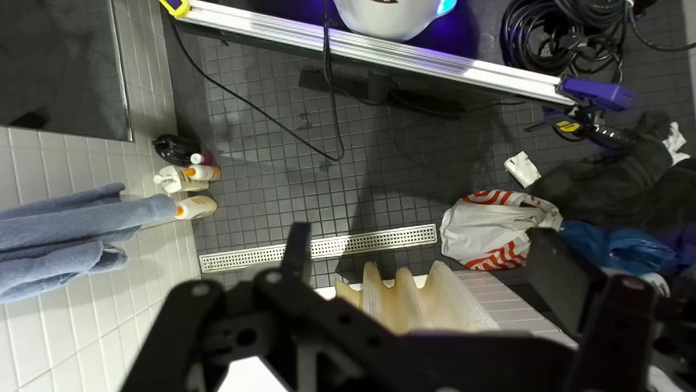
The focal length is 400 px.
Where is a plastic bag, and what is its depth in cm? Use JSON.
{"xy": [489, 218], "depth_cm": 137.5}
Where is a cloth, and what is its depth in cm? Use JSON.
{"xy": [61, 230], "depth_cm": 74.2}
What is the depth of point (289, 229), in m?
1.632
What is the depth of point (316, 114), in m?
1.596
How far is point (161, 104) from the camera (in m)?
1.516
